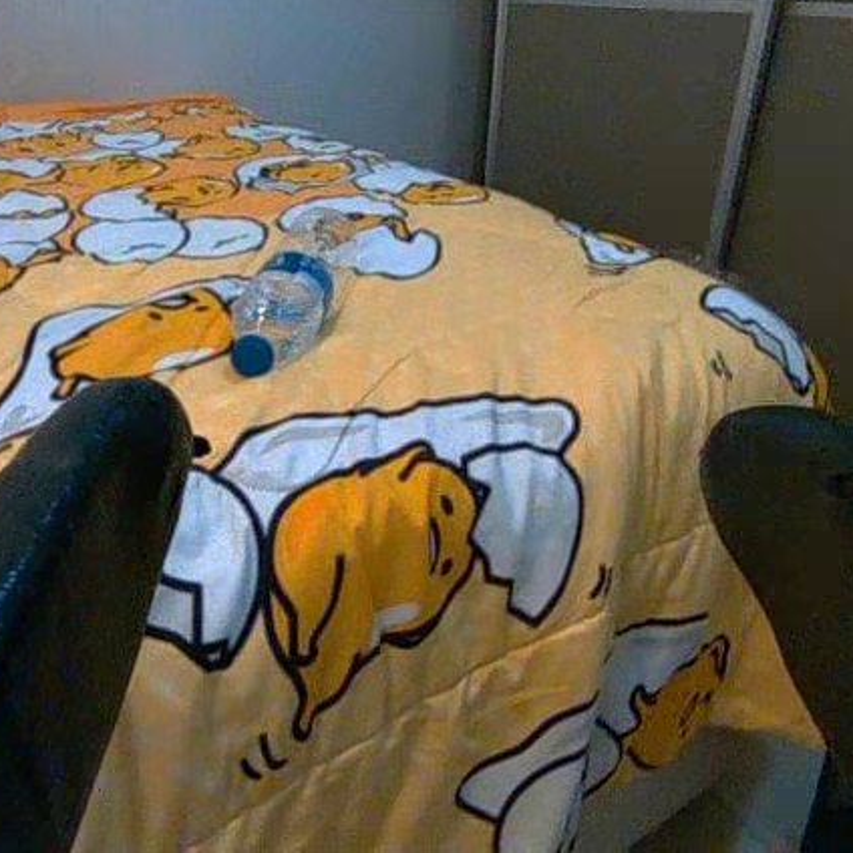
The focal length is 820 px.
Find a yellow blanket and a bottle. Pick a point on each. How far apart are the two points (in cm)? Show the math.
Yellow blanket: at (453, 602), depth ≈ 50.1 cm
Bottle: at (292, 298), depth ≈ 60.1 cm
Gap in the image plane ≈ 22.2 cm
Depth gap = 60.1 - 50.1 = 10.0 cm
Total distance = √(gap in the image plane² + depth gap²) = √(22.2² + 10.0²) = 24.3 cm
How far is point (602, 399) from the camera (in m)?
0.58
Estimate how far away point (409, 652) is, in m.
0.49
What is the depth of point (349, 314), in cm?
64.5
